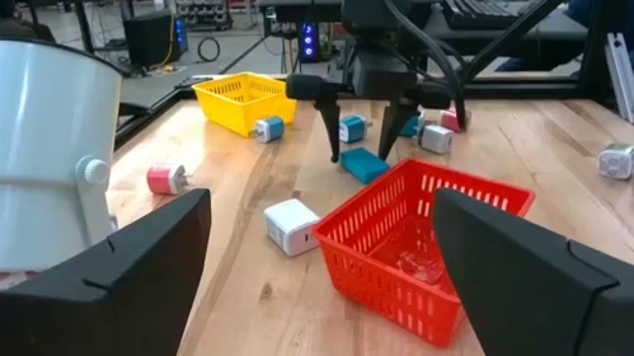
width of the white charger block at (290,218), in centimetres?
4.6 centimeters
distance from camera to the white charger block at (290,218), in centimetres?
36.4 centimeters
